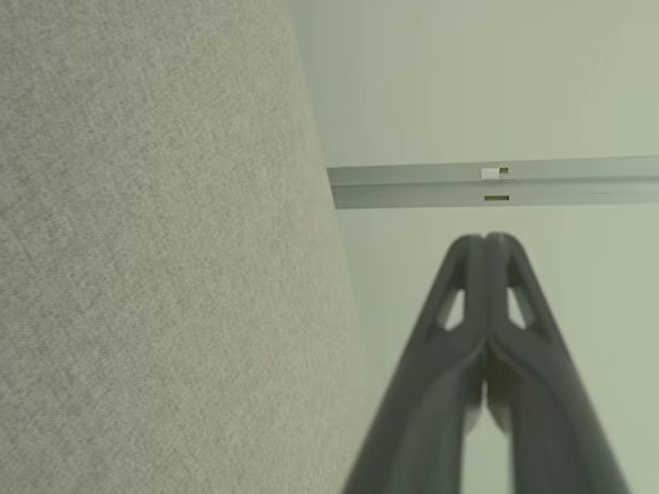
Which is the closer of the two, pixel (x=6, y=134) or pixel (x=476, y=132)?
Pixel (x=6, y=134).

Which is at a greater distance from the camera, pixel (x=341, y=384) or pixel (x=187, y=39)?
Pixel (x=341, y=384).

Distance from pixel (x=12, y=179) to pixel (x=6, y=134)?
Approximately 0.5 inches.

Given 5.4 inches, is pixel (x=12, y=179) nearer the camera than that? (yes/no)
No.

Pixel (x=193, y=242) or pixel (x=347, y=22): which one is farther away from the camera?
Pixel (x=347, y=22).

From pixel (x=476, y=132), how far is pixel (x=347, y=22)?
Approximately 8.4 inches.

